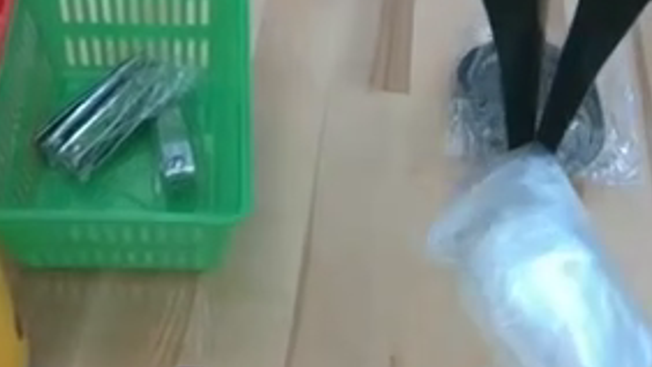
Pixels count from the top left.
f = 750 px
deeper of the point at <565, 255> and the point at <269, 100> = the point at <269, 100>
deeper of the point at <38, 137> and the point at <380, 114> = the point at <380, 114>
deeper of the point at <350, 358> and the point at <562, 146> = the point at <562, 146>
depth to the point at <544, 123> = 259 millimetres
the point at <565, 255> distance from the point at <380, 114> = 199 millimetres
the point at <38, 137> distance from the point at <269, 100> = 122 millimetres
Euclidean distance the point at <544, 123> to the point at <562, 146> = 142 millimetres
